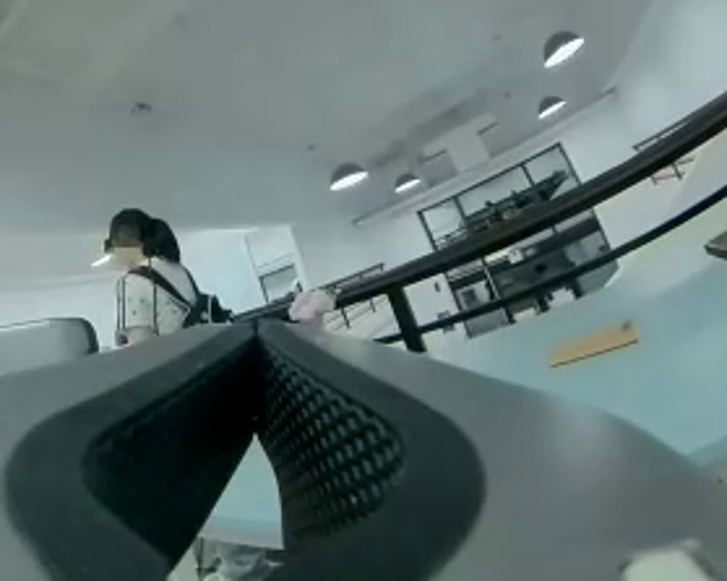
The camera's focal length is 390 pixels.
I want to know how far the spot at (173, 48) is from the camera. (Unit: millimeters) 2950
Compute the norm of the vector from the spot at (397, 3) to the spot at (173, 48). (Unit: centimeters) 255.0
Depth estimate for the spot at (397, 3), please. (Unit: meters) 3.640
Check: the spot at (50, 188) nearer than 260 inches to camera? yes
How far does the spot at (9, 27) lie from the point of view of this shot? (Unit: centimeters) 167.2
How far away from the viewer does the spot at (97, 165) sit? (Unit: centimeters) 332.2
